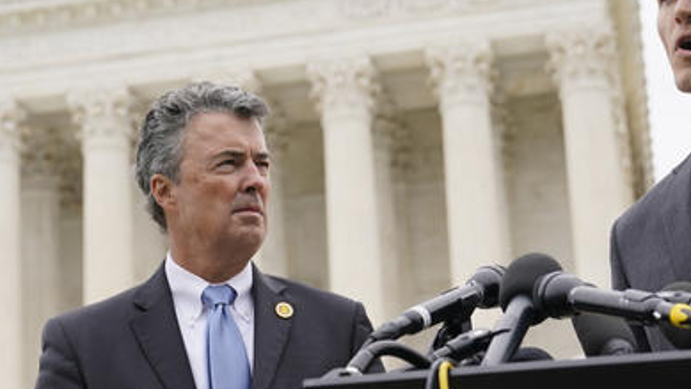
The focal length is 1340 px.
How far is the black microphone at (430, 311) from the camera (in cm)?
341.6
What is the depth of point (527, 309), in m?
3.225
